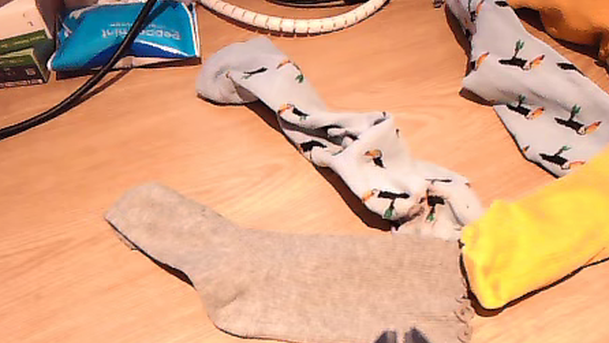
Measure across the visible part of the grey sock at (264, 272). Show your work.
Actual size ≈ 21.8 cm
Edges: (138, 248), (473, 313)
Size in the image = sqrt((473 - 138)^2 + (313 - 248)^2) = 341 px
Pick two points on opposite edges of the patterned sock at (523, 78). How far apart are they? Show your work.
Actual size ≈ 6.0 cm
Edges: (495, 106), (554, 49)
Size in the image = sqrt((554 - 495)^2 + (106 - 49)^2) = 82 px
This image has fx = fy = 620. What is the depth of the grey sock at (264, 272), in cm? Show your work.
Depth = focal length * actual size / size in the image = 620 * 21.8 / 341 = 39.6 cm
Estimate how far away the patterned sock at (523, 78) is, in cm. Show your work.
Depth = focal length * actual size / size in the image = 620 * 6.0 / 82 = 45.4 cm
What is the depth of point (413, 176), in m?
0.399
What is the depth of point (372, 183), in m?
0.399
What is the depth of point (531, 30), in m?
0.560
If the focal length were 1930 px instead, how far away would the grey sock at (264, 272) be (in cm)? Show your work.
Depth = focal length * actual size / size in the image = 1930 * 21.8 / 341 = 123.4 cm
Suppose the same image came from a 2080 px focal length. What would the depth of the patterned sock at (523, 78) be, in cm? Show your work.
Depth = focal length * actual size / size in the image = 2080 * 6.0 / 82 = 152.2 cm
